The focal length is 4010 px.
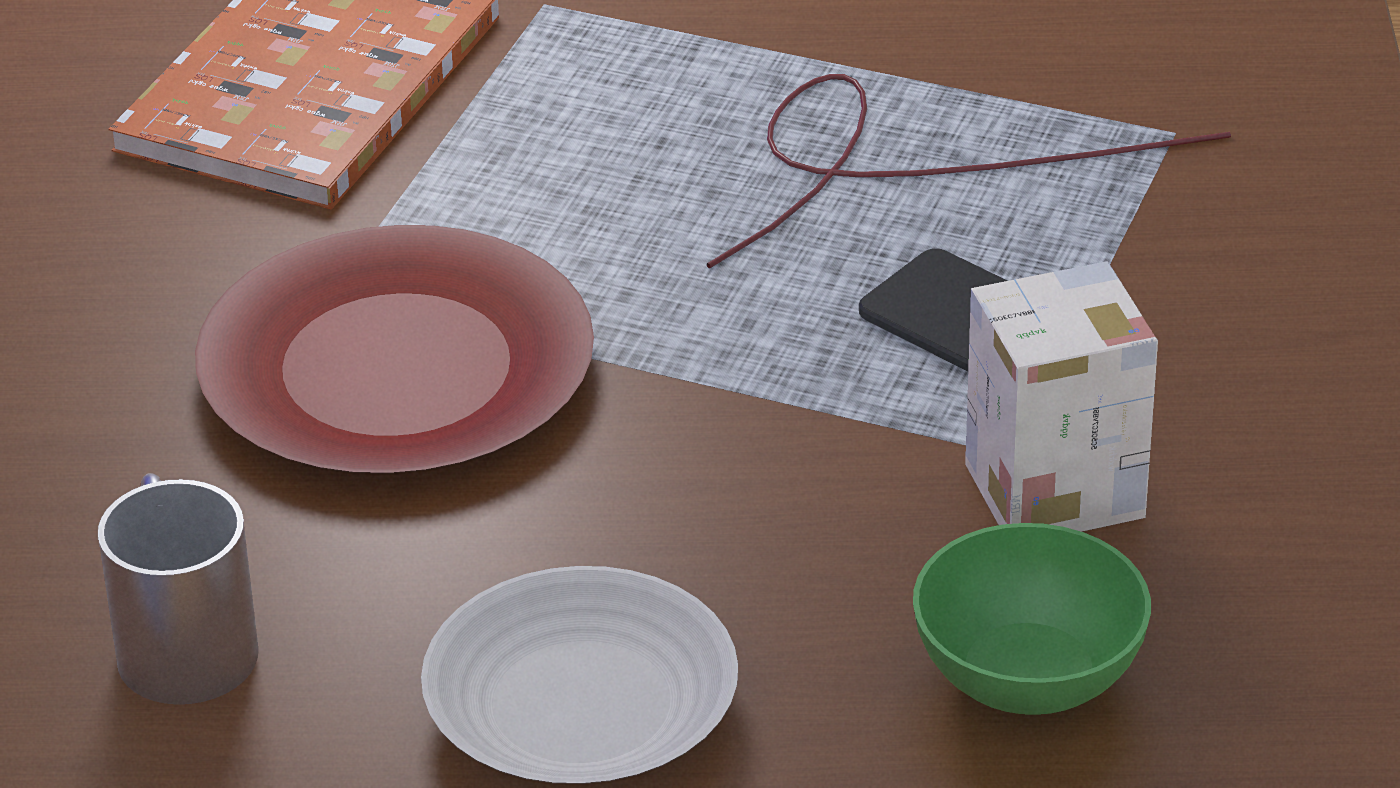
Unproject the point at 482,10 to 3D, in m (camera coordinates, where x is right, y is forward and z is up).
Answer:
(-0.135, 2.484, 0.238)

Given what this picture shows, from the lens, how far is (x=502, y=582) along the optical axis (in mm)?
2059

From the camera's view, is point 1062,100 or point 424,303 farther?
point 1062,100

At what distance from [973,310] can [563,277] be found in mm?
284

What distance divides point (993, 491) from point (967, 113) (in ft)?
1.21

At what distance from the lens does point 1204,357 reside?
2.23 meters

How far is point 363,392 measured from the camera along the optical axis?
7.263 feet

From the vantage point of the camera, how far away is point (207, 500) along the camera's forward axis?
202.9 centimetres

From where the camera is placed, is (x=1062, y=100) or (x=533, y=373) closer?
(x=533, y=373)

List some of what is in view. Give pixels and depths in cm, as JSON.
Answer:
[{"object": "box", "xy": [1060, 399], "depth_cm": 205.6}, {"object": "plate", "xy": [394, 348], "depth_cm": 224.4}]

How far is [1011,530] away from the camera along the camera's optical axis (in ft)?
6.72

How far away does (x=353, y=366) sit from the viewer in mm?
2232

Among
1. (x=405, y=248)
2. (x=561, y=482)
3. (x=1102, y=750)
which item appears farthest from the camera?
(x=405, y=248)

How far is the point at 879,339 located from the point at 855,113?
220mm

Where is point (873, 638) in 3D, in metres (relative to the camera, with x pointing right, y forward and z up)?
(0.089, 2.058, -0.125)

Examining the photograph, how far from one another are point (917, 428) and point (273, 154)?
0.44m

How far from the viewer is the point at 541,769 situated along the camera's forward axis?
196.9 cm

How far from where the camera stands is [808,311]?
2.27 m
